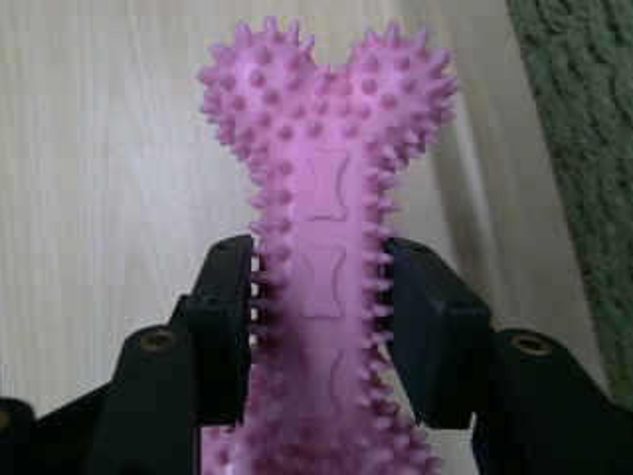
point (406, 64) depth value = 81 millimeters
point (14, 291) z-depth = 181 millimeters
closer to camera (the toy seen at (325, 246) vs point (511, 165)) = The toy seen at (325, 246)
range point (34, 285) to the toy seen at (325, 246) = 166 millimeters
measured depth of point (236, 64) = 81 millimeters
